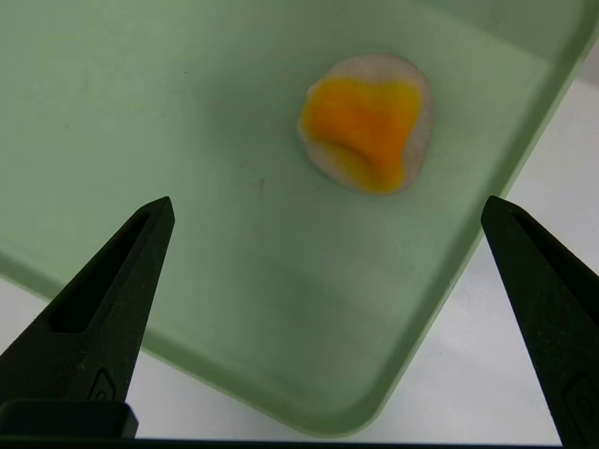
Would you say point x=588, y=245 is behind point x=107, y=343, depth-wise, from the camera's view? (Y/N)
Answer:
Y
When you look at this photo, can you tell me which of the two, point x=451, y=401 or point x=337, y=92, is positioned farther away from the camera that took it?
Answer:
point x=451, y=401
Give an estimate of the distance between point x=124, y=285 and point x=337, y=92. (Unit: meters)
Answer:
0.118
